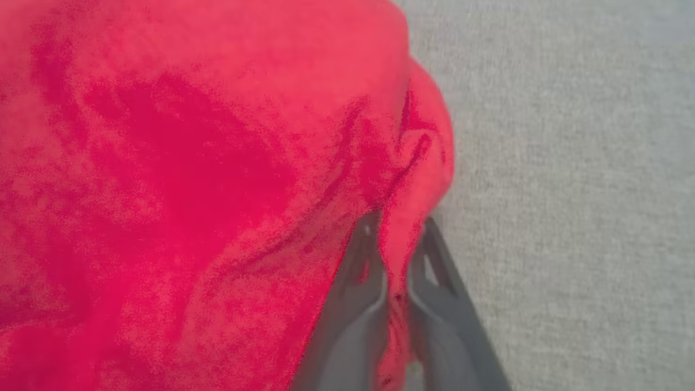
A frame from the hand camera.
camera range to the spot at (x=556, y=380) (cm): 11.7
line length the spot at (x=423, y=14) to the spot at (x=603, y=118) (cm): 10.3
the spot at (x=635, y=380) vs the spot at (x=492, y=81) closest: spot at (x=635, y=380)
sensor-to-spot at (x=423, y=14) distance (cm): 22.5
